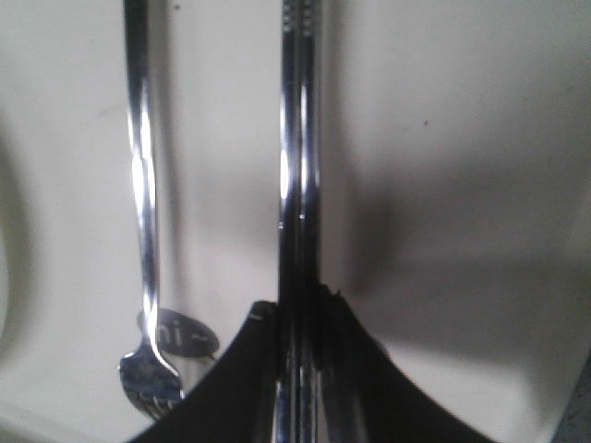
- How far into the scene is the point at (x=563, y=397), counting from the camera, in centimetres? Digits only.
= 12
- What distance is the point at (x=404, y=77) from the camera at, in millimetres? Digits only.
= 109
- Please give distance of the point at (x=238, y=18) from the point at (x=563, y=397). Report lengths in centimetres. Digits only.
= 13
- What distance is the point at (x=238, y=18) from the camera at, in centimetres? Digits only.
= 12
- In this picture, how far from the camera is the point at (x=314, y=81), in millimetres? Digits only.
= 112
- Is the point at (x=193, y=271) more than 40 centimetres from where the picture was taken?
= no
